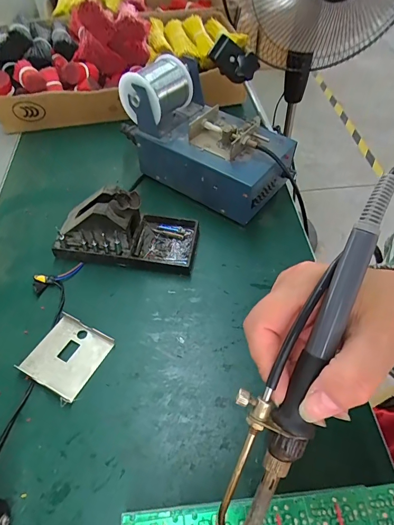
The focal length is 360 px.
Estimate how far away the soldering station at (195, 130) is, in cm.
46.6
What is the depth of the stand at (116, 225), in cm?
41.6
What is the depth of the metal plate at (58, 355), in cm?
35.3
